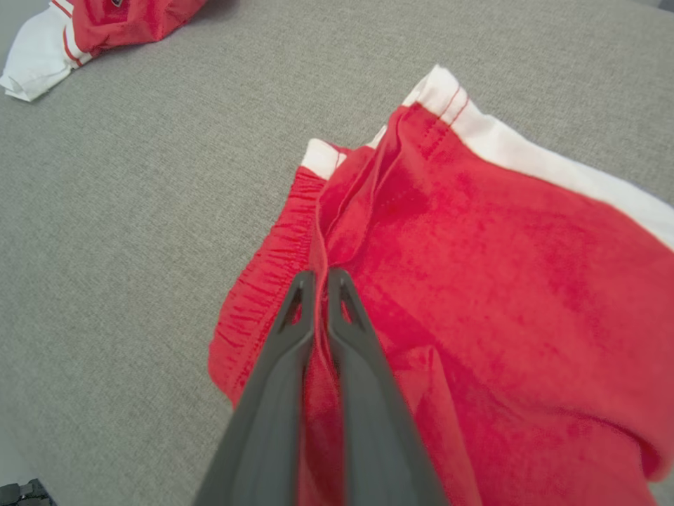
Which is further into the scene, point (44, 47) or point (646, 163)? Answer: point (44, 47)
Is point (121, 410) in front of point (3, 354), as seen from the camera? (yes/no) Answer: yes
What's the camera's distance to point (182, 49)? Answer: 10.1 inches
Tell me the distance from the viewpoint to point (369, 83). Answer: 8.7 inches
Depth reading at point (465, 31)? Answer: 9.3 inches
